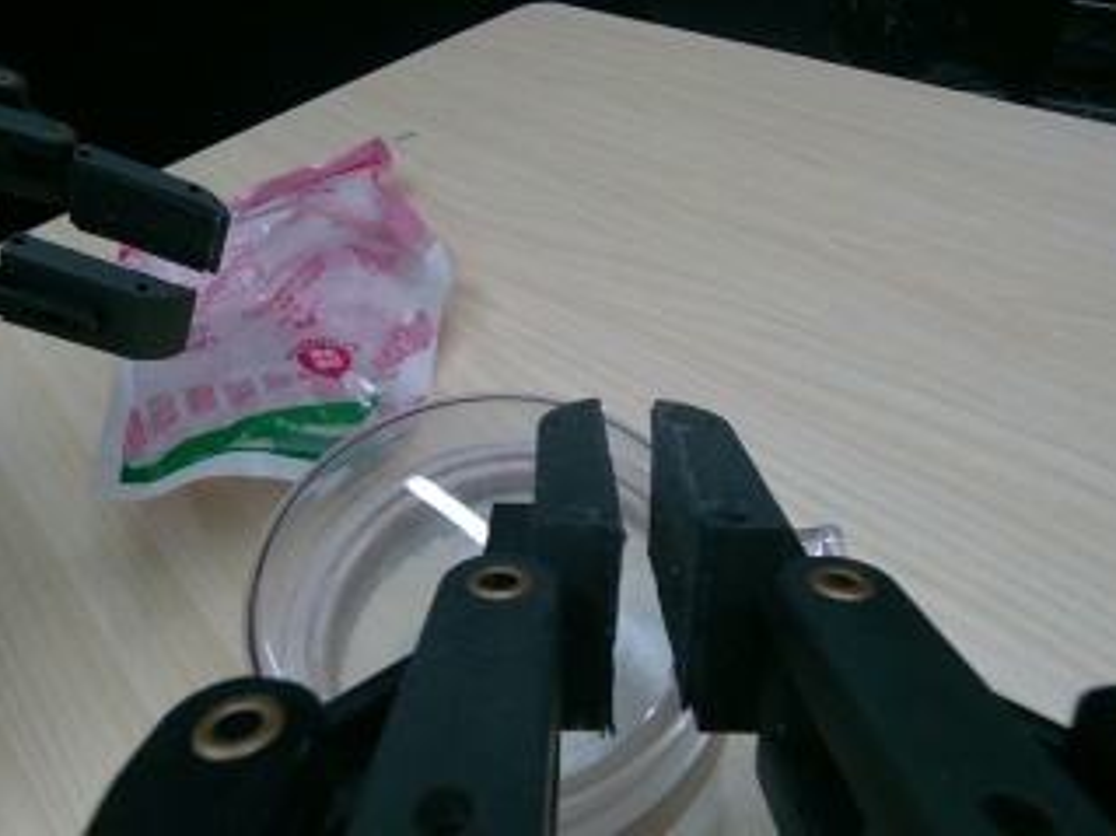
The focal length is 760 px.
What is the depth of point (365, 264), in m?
0.309
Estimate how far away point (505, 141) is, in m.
0.455
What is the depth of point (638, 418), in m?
0.285
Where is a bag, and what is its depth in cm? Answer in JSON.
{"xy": [292, 327], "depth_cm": 29.9}
